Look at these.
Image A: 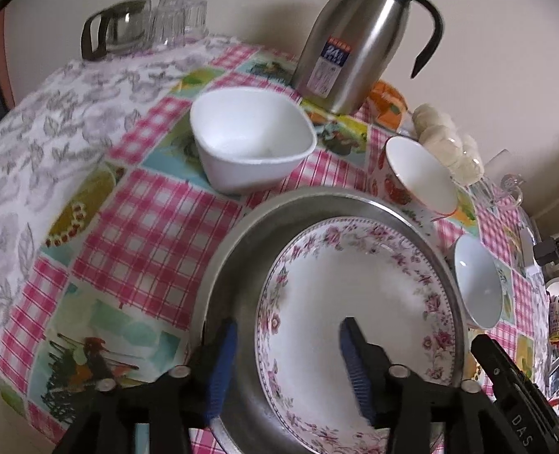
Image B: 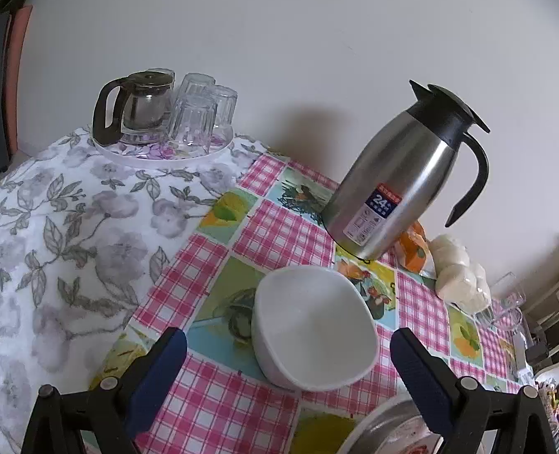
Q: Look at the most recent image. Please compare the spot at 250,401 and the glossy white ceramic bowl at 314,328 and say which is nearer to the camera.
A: The nearer one is the spot at 250,401.
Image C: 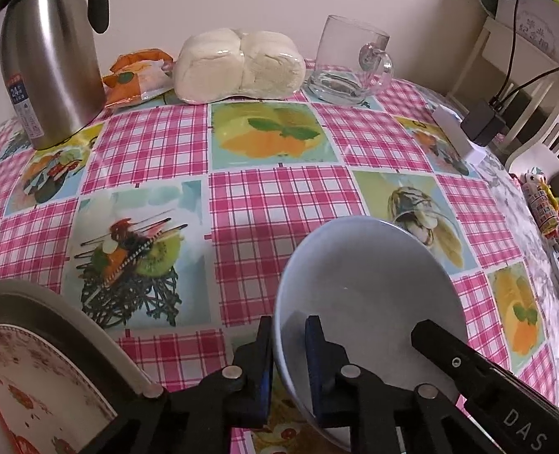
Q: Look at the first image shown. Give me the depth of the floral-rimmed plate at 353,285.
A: It's about 19.7 cm away.
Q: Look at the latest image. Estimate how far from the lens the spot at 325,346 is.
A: It's roughly 8.8 cm from the lens.
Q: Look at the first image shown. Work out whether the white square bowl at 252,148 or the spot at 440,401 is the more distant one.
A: Looks like the white square bowl at 252,148.
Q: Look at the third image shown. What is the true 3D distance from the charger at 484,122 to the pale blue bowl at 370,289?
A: Just about 33.3 cm.
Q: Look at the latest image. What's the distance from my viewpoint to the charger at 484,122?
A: The depth is 25.8 cm.
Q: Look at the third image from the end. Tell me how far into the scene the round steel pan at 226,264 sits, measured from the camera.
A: 14.0 cm.
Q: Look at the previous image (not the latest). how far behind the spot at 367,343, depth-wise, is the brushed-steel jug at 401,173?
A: Something like 8.7 cm.
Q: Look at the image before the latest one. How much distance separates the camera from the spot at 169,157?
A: It's 36.2 cm away.
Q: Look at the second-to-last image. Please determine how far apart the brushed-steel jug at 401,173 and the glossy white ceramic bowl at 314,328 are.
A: Looks like 21.5 cm.
